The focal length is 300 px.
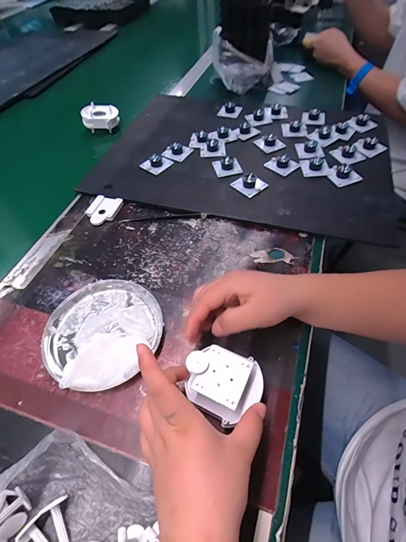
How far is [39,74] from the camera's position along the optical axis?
0.802 metres

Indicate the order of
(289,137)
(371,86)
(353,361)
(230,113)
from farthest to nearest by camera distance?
(371,86) → (230,113) → (289,137) → (353,361)

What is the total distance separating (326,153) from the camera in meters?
0.509

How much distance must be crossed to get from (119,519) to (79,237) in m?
0.333

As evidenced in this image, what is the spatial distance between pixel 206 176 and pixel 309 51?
1.916 feet

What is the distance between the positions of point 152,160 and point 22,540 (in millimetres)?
483

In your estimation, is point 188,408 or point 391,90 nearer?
point 188,408

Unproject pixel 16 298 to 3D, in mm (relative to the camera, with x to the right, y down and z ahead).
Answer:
(-233, 35, 372)

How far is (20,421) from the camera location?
0.286 m

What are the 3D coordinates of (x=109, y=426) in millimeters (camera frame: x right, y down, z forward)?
(-89, 147, 282)

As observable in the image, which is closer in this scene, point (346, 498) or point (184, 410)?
point (184, 410)

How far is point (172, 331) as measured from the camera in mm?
337

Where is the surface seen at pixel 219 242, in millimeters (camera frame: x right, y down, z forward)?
(23, -39, 413)

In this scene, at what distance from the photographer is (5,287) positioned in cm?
38.2

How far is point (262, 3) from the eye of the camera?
58.6 centimetres

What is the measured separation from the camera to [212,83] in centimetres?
69.2

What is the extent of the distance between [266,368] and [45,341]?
0.242 m

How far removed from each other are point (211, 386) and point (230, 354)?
0.109 ft

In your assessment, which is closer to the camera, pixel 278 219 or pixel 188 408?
pixel 188 408

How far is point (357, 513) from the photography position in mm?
327

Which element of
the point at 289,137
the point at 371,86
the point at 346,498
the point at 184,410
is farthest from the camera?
the point at 371,86

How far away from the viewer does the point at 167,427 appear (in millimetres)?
219

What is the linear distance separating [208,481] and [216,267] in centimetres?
23.8
